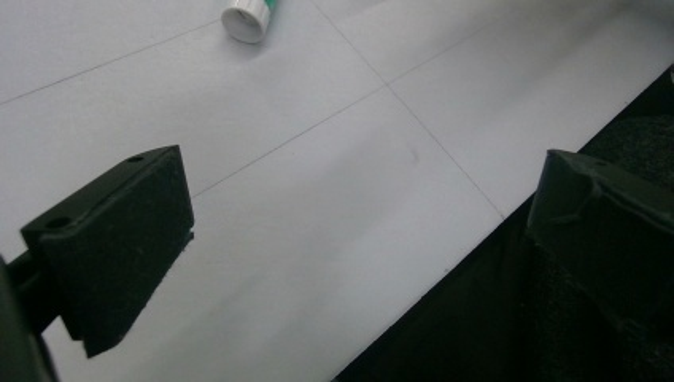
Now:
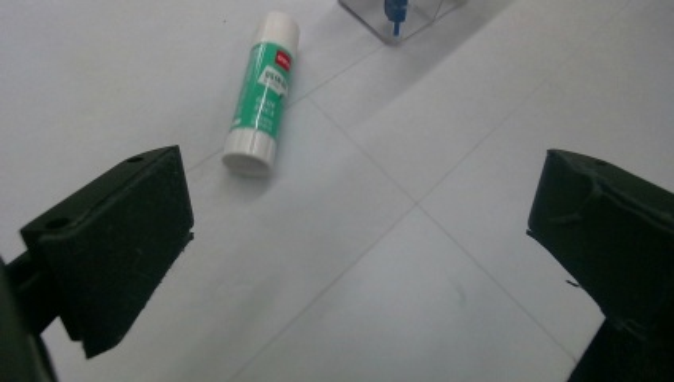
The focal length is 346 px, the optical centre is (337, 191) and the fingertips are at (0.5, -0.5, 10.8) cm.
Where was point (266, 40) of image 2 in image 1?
out of view
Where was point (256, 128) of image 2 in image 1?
out of view
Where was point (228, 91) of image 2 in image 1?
out of view
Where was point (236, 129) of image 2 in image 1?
out of view
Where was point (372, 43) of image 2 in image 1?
out of view
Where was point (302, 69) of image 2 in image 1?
out of view
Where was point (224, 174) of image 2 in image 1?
[222, 37]
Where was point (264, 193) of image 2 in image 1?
[257, 57]
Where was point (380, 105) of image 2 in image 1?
[365, 6]
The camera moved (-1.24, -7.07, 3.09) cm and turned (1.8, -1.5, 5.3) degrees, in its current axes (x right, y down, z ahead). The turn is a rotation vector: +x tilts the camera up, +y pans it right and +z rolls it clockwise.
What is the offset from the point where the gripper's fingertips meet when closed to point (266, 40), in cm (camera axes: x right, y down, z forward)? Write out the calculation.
Match in image 1: out of view, so can't triangulate
Depth by eye ≈ 19.0 cm
Right of the camera = (x - centre x) * depth / focal length = (266 - 337) * 19.0 / 346 = -3.9 cm
Down from the camera = (y - centre y) * depth / focal length = (40 - 191) * 19.0 / 346 = -8.3 cm
From the fingertips = (right, down, depth) - fingertips = (-3.9, -8.3, 19.0) - (0.5, -0.5, 10.8) = (-4.4, -7.8, 8.2) cm
Between the fingers? no
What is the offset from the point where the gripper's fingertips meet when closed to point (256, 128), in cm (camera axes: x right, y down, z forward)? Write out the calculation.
Match in image 1: out of view, so can't triangulate
Depth by eye ≈ 16.8 cm
Right of the camera = (x - centre x) * depth / focal length = (256 - 337) * 16.8 / 346 = -3.9 cm
Down from the camera = (y - centre y) * depth / focal length = (128 - 191) * 16.8 / 346 = -3.1 cm
From the fingertips = (right, down, depth) - fingertips = (-3.9, -3.1, 16.8) - (0.5, -0.5, 10.8) = (-4.4, -2.6, 6.0) cm
Between the fingers? no
